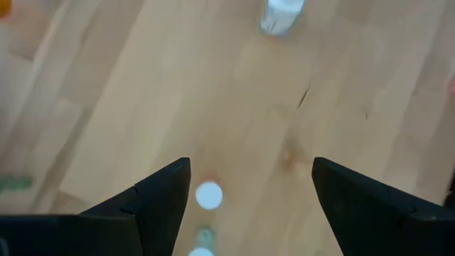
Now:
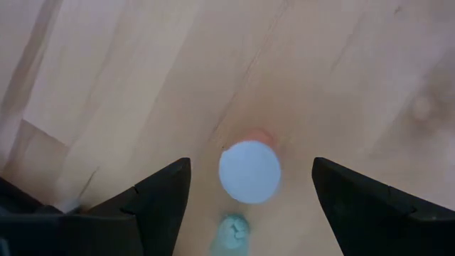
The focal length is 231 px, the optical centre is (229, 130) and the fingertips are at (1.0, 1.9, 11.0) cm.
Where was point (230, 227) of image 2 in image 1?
[203, 234]
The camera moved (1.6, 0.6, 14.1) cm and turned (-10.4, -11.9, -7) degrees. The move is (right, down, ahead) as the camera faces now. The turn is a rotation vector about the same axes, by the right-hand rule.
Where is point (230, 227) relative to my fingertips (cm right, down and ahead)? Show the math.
In image 1: (203, 234)
Lens distortion: small
Corrected for the turn = (203, 234) rotated by (10.4, 11.9, 7) degrees = (242, 186)
Parallax in y = 186 - 227 = -41 px
Pixels from centre = 186 - 130 = 56 px
Depth = (focal length × move down - pixels from centre × move ahead) / parallax = (231 × 0.6 - 56 × 14.1) / (-41) = (138.6 - 789.6) / (-41) = -651 / (-41) = 15.9 cm
Right of the camera = (x - centre x) × depth / focal length = (230 - 229) × 15.9 / 231 = 0.1 cm
Down from the camera = (y - centre y) × depth / focal length = (227 - 130) × 15.9 / 231 = 6.7 cm
Offset = (right, down, depth) - fingertips = (0.1, 6.7, 15.9) - (1.0, 1.9, 11.0) = (-0.9, 4.8, 4.9) cm
If I closed now, would that point be between the fingertips? no
